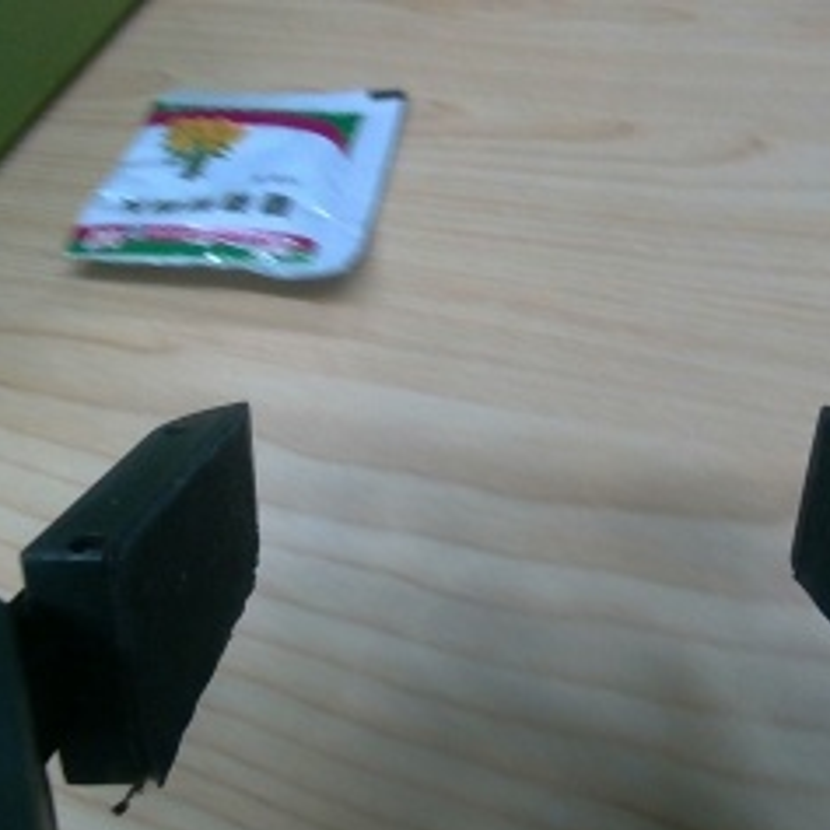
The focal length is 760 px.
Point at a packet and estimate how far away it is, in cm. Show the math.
Pixel: (243, 187)
Opposite edges: (103, 185), (383, 185)
Size in the image = 383 - 103 = 280 px
True size ≈ 6.9 cm
Depth = focal length · true size / size in the image = 760 · 6.9 / 280 = 18.7 cm
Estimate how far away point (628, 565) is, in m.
0.133
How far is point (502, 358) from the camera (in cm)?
15.9
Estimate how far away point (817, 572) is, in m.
0.094
